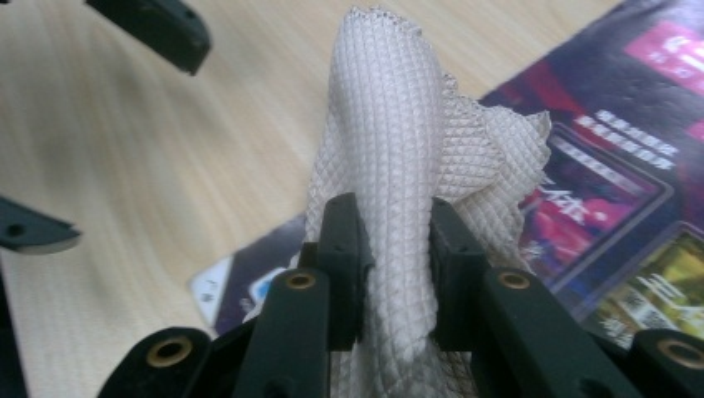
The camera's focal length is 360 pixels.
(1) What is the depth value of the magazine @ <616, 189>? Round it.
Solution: Close to 5 in.
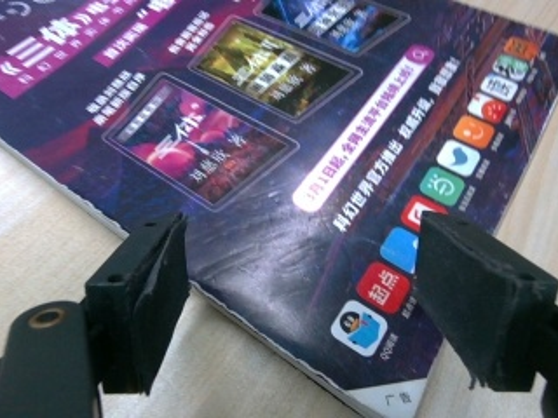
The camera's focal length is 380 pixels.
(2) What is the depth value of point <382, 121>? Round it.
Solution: Close to 6 in.
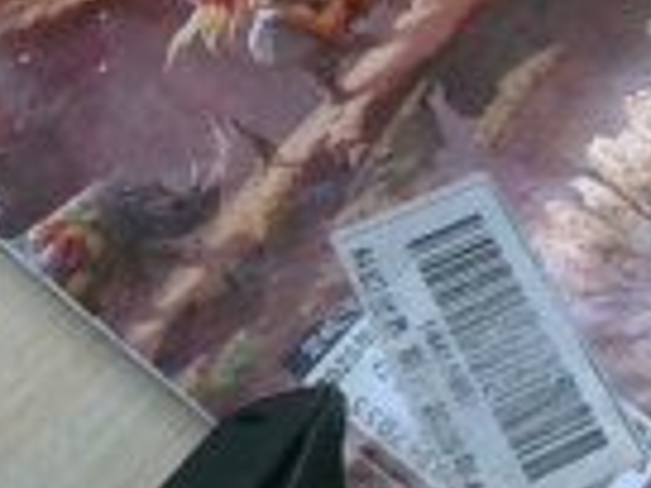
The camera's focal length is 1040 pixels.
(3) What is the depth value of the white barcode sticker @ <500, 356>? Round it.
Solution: Close to 4 in.
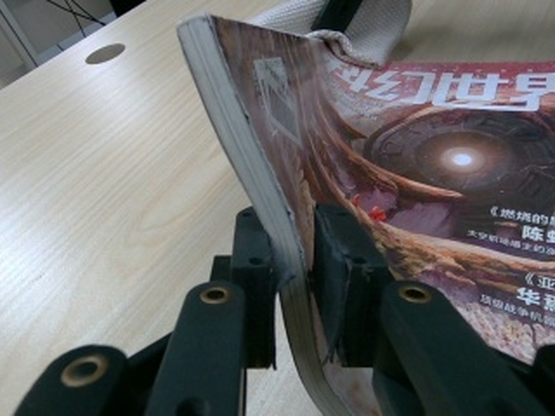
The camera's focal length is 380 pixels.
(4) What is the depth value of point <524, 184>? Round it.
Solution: Close to 8 in.
